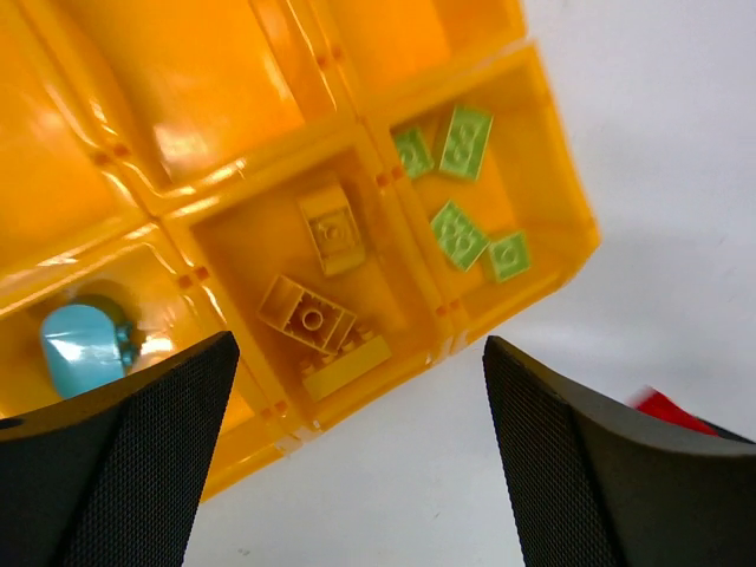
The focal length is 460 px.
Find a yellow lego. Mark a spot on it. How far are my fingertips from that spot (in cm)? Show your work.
Where the fingertips would meet: pixel (357, 341), depth ≈ 14.9 cm
Yellow lego: pixel (326, 212), depth ≈ 31.5 cm
Ahead = object depth − fingertip depth = 31.5 − 14.9 = 16.6 cm
Right of the fingertips ≈ -2.8 cm
Down from the fingertips ≈ -6.8 cm
Straight-line distance = √(ahead² + right² + down²) = √(16.6² + (-2.8)² + (-6.8)²) = 18.2 cm
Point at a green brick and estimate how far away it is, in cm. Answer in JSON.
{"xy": [461, 239], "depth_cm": 34.7}
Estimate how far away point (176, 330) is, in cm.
31.5
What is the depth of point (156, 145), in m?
0.29
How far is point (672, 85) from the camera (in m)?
0.40
